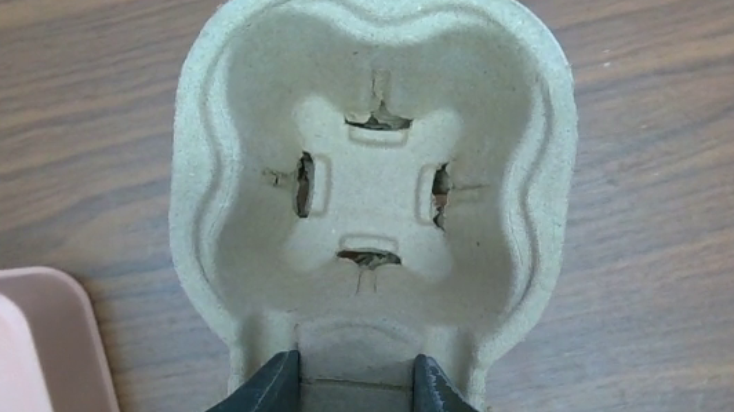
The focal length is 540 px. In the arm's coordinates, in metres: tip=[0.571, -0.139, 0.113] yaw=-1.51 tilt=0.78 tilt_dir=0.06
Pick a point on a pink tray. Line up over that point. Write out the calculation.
Pink tray: pixel (3, 368)
Going straight down, the gripper lands at: (355, 364)
Gap right in the image: about -0.150 m
Gap up in the image: about -0.019 m
Image right, in the arm's axes = (cos(yaw), sin(yaw)) = (cos(-1.51), sin(-1.51)) = (0.061, -0.998)
Image up, in the arm's axes = (-sin(yaw), cos(yaw)) = (0.998, 0.061)
Move = gap right * image right + gap up * image up = -0.150 * (0.061, -0.998) + (-0.019) * (0.998, 0.061) = (-0.028, 0.149) m
Goal = tip + move = (0.571, -0.139) + (-0.028, 0.149) = (0.543, 0.010) m
Distance to move = sqrt((-0.028)^2 + 0.149^2) = 0.152 m
Lined up to begin with (within 0.02 m)? 0.152 >= 0.02, so no
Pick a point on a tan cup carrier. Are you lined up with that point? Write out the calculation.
Tan cup carrier: pixel (377, 174)
Going straight down, the gripper lands at: (355, 364)
Gap right in the image: about 0.005 m
Gap up in the image: about 0.056 m
Image right, in the arm's axes = (cos(yaw), sin(yaw)) = (cos(-1.51), sin(-1.51)) = (0.061, -0.998)
Image up, in the arm's axes = (-sin(yaw), cos(yaw)) = (0.998, 0.061)
Move = gap right * image right + gap up * image up = 0.005 * (0.061, -0.998) + 0.056 * (0.998, 0.061) = (0.056, -0.002) m
Goal = tip + move = (0.571, -0.139) + (0.056, -0.002) = (0.627, -0.141) m
Distance to move = sqrt(0.056^2 + (-0.002)^2) = 0.056 m
Lined up (within 0.02 m)? 0.056 >= 0.02, so no
